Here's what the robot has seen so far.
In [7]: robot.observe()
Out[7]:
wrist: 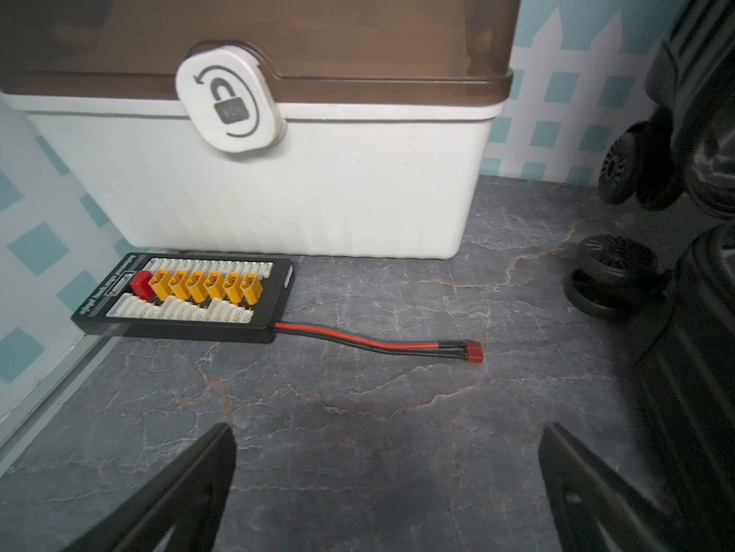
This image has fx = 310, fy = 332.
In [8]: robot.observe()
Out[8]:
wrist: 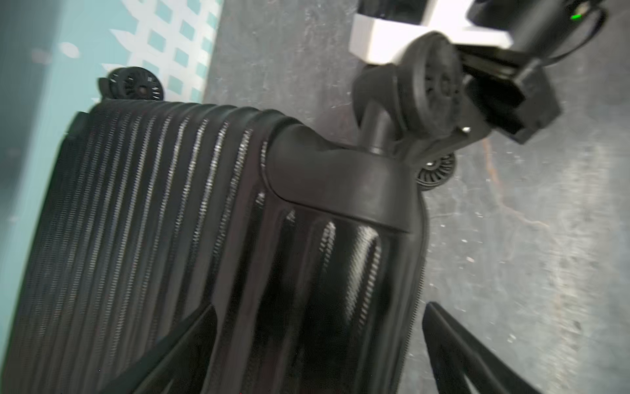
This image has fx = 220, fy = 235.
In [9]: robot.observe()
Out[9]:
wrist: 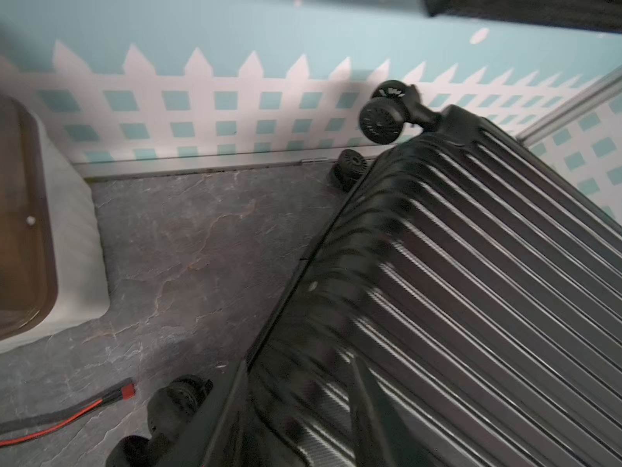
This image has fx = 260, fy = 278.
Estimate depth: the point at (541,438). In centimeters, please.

Maybe 19.0 centimetres.

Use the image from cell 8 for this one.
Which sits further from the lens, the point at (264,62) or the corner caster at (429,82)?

The point at (264,62), it's more distant.

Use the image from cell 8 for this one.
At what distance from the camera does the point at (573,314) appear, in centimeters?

That's 20.4 centimetres.

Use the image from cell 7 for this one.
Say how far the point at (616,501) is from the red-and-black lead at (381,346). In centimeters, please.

They're about 15.9 centimetres apart.

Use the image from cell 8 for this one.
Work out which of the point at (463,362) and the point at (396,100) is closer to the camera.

Pretty sure it's the point at (463,362).

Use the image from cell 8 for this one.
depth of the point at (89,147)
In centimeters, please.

Depth: 20.8 centimetres.

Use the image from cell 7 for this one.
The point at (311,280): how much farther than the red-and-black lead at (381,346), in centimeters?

4.8 centimetres behind.

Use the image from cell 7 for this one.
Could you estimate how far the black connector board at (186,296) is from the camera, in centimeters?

It's roughly 23.9 centimetres from the lens.

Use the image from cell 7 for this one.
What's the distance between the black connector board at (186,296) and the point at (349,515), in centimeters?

Around 18.0 centimetres.

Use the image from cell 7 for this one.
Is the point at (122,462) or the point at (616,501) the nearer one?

The point at (616,501) sits closer.

